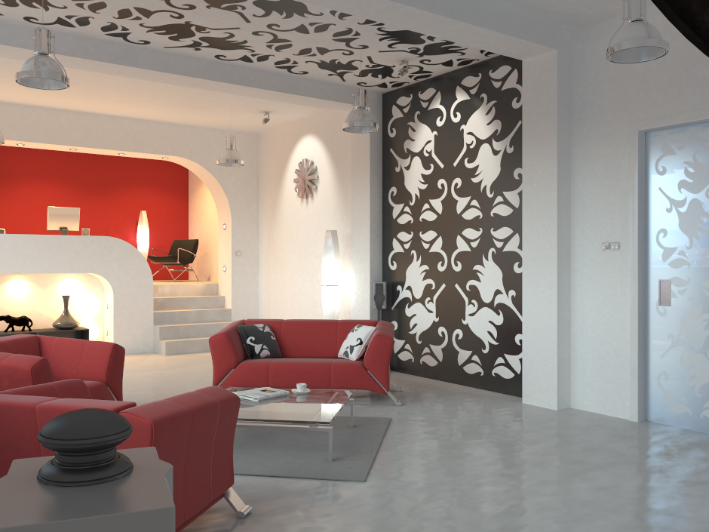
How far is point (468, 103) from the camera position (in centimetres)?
731

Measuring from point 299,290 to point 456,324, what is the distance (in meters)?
3.33

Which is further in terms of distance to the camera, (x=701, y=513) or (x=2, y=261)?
(x=2, y=261)

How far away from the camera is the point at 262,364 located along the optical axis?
6.39 meters

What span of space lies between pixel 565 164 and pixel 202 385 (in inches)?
174

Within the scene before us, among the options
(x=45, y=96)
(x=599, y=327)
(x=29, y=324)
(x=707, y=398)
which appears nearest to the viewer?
(x=707, y=398)

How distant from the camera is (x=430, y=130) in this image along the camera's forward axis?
780 cm

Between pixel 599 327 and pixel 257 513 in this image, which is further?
pixel 599 327

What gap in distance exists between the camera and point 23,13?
5724 millimetres

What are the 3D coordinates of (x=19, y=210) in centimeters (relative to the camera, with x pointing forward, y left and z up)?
(1173, 591, 99)

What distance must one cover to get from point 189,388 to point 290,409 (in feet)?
8.89

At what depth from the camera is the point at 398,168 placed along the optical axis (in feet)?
27.1

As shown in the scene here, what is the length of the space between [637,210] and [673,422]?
5.86 feet

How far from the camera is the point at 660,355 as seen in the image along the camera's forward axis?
18.6 ft

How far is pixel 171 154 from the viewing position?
10.3m

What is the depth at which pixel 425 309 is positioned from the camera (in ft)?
25.8

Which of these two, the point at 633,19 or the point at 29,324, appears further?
the point at 29,324

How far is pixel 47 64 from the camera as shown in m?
4.91

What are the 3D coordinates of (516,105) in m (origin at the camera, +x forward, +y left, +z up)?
(6.78, -1.63, 1.62)

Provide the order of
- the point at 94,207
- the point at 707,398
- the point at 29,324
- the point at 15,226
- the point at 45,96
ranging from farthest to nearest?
the point at 94,207 → the point at 15,226 → the point at 29,324 → the point at 45,96 → the point at 707,398

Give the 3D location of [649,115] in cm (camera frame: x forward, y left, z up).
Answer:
(564, -247, 126)

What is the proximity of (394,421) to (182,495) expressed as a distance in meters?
2.86

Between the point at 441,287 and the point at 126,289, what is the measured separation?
491cm
